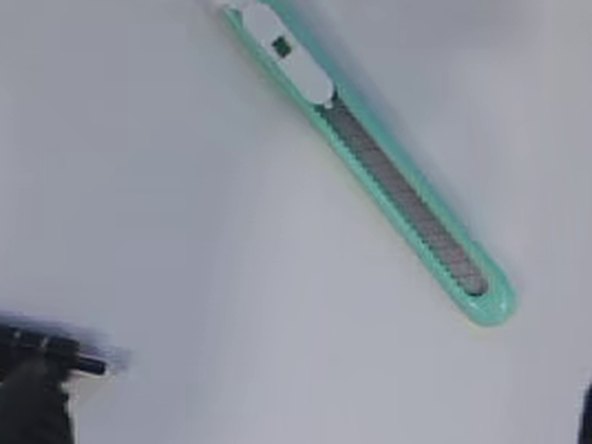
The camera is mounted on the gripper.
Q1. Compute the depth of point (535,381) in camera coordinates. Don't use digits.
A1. Three hundred eight millimetres.

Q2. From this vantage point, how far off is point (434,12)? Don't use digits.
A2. Three hundred six millimetres.

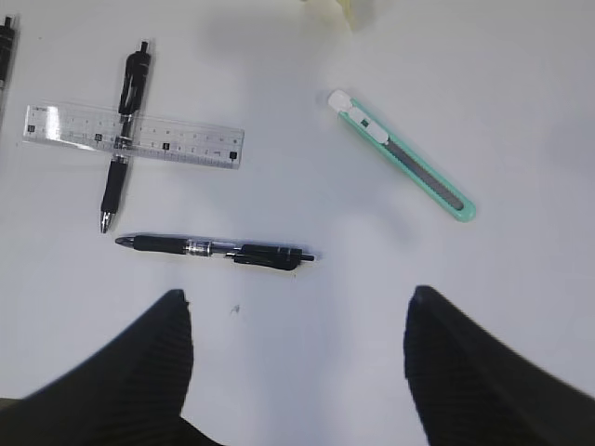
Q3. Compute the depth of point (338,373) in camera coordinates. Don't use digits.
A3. Three hundred nineteen millimetres.

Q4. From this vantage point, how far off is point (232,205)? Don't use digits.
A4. Three hundred thirty-six millimetres.

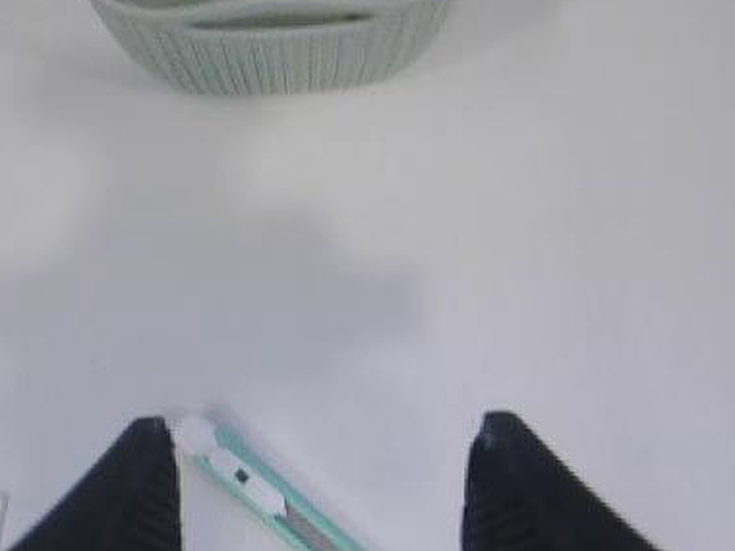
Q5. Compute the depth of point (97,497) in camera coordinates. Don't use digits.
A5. Ninety-five millimetres.

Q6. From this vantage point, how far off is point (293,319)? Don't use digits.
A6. Three hundred eighty-one millimetres.

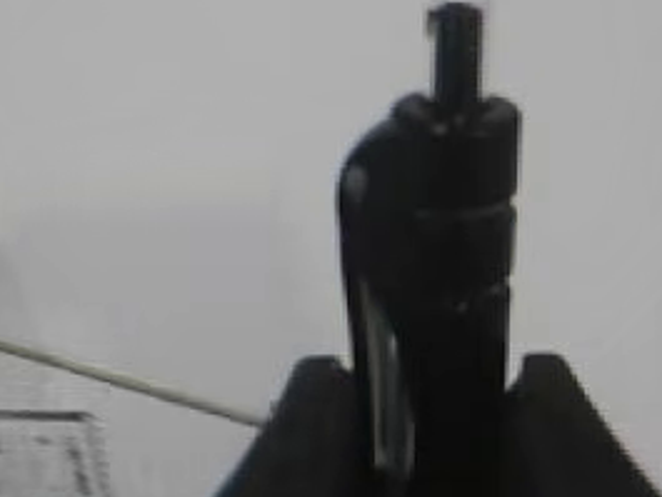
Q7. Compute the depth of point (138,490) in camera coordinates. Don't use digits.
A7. Three hundred sixty-two millimetres.

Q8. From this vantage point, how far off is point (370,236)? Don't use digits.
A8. One hundred eleven millimetres.

